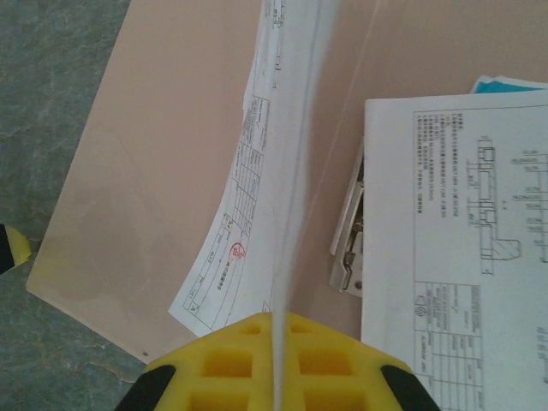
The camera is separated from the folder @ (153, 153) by 11.1 inches.
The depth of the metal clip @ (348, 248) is 8.5 inches.
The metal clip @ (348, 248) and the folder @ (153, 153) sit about 7.0 inches from each other.
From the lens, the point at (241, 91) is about 10.3 inches away.
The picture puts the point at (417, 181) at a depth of 8.2 inches.
